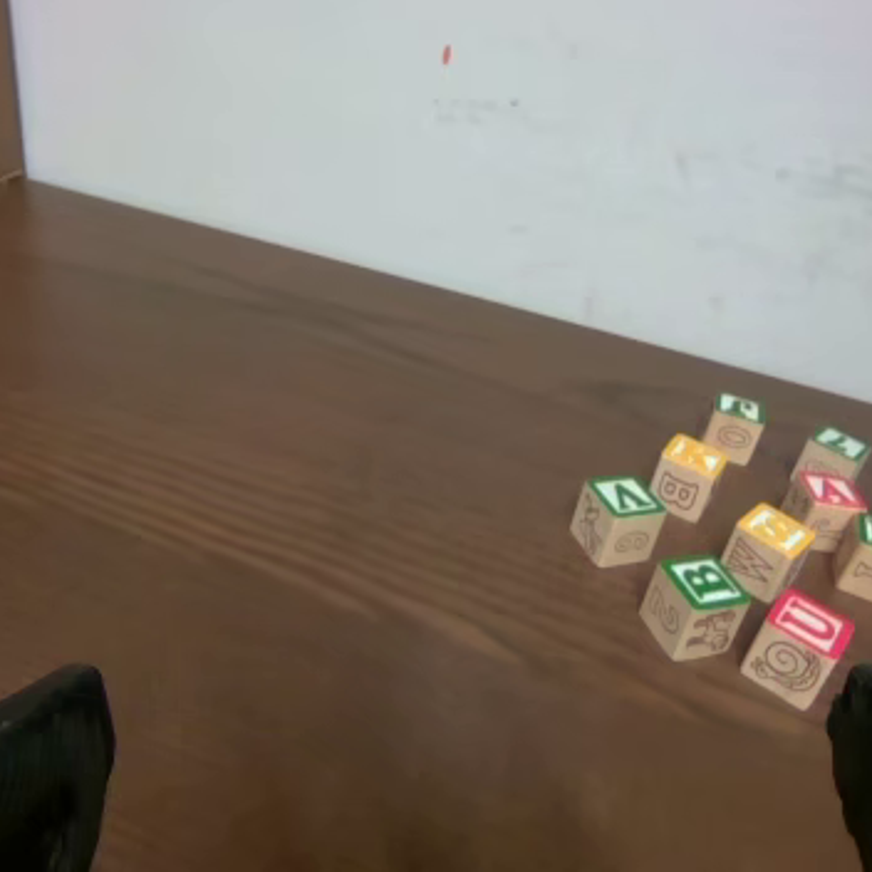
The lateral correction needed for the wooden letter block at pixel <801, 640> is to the right.
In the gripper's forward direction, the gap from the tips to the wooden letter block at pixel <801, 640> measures 18 centimetres.
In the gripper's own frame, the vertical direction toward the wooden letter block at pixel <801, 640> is down.
